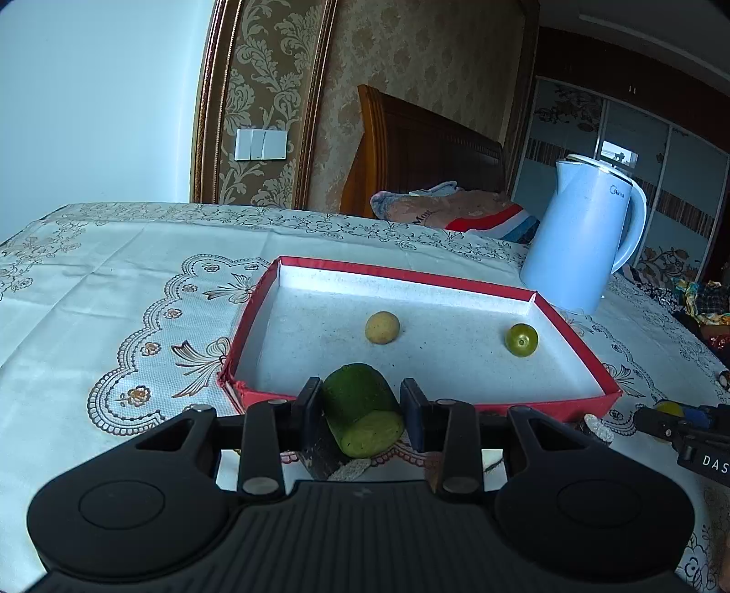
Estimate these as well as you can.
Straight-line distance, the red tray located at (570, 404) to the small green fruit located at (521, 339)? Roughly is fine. About 10 cm apart.
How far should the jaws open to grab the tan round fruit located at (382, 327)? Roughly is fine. roughly 3 cm
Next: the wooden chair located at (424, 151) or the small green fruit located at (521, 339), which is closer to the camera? Pretty sure it's the small green fruit.
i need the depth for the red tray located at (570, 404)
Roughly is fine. Looks like 22 cm.
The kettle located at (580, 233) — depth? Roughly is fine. Roughly 42 cm.
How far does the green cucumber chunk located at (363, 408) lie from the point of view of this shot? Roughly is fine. The camera is 12 cm from the green cucumber chunk located at (363, 408).
